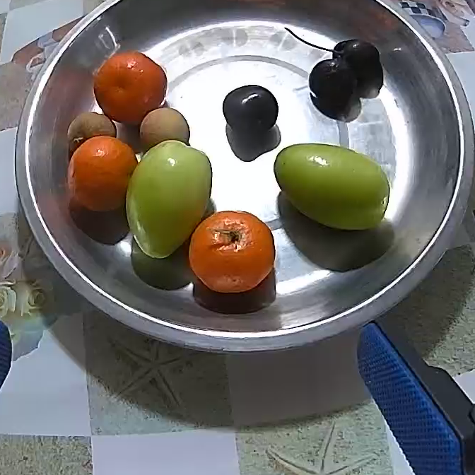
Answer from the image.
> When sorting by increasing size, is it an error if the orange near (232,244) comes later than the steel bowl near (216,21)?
Yes.
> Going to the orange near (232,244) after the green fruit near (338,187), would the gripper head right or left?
Left.
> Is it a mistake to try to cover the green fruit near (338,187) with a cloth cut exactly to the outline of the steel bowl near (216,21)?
No.
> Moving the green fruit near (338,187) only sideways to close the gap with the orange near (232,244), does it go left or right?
Left.
